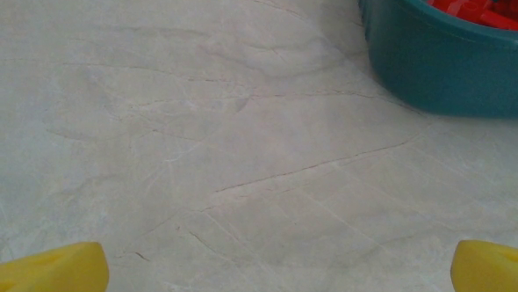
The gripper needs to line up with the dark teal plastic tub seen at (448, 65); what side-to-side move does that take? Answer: right by 74 millimetres
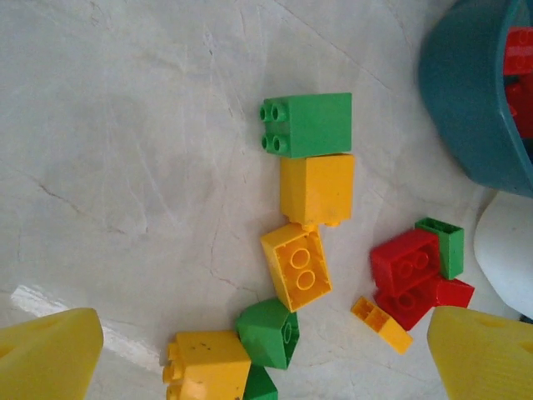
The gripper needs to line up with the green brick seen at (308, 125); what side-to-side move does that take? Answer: right by 24 millimetres
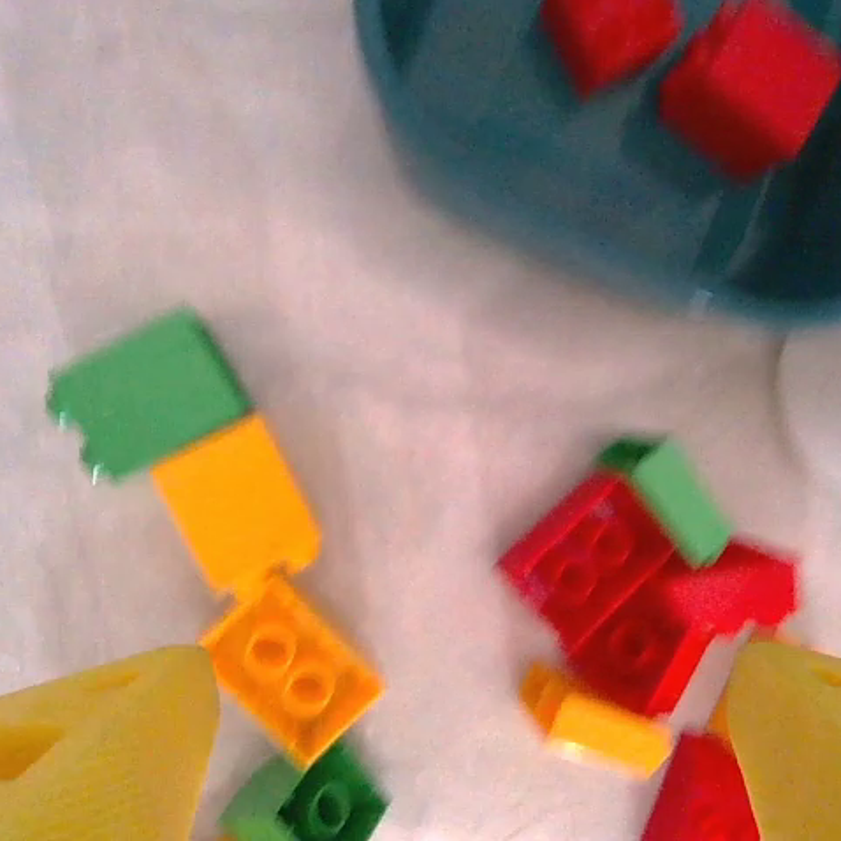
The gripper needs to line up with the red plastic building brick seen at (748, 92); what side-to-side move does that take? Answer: right by 85 millimetres
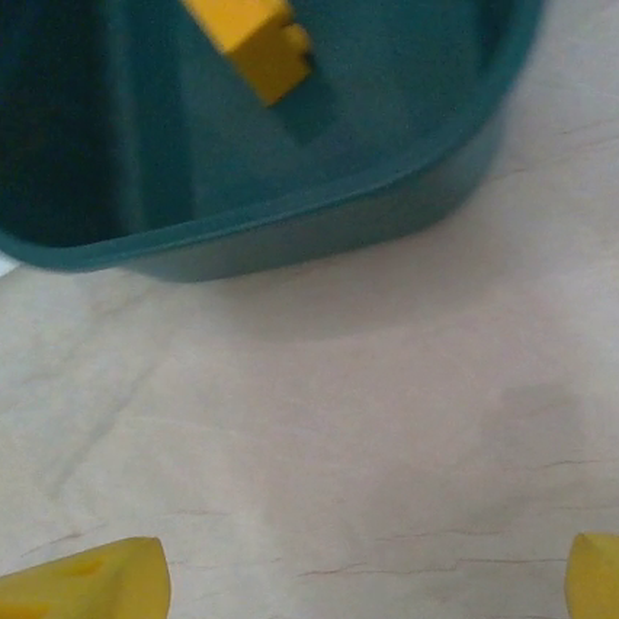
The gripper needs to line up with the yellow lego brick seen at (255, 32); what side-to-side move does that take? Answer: left by 33 millimetres
